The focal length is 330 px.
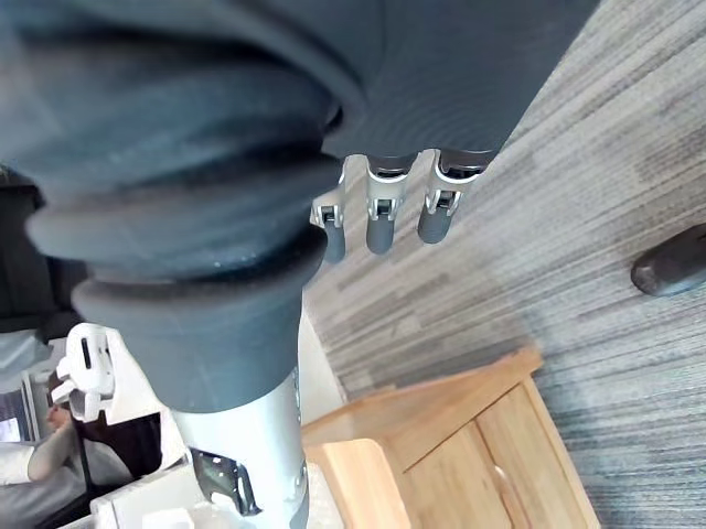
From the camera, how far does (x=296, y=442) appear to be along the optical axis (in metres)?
0.081

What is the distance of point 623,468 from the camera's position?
500 millimetres

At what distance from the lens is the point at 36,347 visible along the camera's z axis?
3.026 feet

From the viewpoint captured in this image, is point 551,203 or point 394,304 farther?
point 394,304

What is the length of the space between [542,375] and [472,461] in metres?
0.291

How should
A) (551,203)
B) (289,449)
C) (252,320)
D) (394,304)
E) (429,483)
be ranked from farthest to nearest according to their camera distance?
(394,304) → (551,203) → (429,483) → (289,449) → (252,320)

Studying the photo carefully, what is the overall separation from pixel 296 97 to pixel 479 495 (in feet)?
1.369

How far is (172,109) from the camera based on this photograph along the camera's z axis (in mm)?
42

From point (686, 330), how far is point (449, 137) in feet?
1.874

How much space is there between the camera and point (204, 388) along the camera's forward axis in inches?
2.55

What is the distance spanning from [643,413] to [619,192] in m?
0.323

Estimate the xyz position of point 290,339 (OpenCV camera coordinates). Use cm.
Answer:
(-1.1, 1.3, 7.1)

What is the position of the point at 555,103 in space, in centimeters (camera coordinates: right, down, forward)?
(33.5, -27.7, 52.9)

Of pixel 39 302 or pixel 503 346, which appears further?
pixel 39 302

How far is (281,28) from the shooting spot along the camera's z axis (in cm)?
4.4

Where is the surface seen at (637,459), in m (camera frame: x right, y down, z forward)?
(0.434, 0.269, 0.489)

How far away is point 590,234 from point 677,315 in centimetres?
15.3

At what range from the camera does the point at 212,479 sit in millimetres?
77

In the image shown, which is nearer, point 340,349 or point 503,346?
point 503,346

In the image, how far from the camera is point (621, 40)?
0.463 m

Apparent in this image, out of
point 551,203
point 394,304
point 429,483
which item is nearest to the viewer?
point 429,483

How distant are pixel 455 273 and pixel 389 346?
263 mm

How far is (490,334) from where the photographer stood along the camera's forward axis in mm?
637
